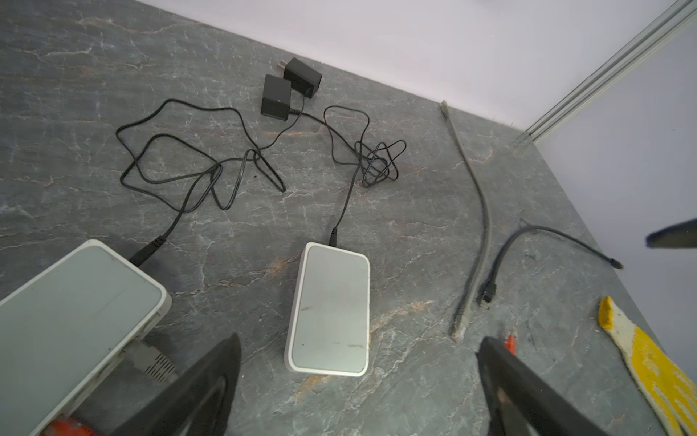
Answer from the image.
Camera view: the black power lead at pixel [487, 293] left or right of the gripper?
right

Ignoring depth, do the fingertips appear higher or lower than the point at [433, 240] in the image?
lower

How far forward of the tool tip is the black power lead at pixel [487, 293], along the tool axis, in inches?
about 7.2 inches

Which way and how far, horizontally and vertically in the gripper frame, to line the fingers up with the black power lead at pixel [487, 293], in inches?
right: 7.1 inches; down: 5.7 inches

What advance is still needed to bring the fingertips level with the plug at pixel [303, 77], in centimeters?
about 34.8 centimeters

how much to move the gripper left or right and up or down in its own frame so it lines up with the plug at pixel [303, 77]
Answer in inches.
left: 2.7 inches; up: 3.7 inches

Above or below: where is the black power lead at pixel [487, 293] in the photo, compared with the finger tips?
above

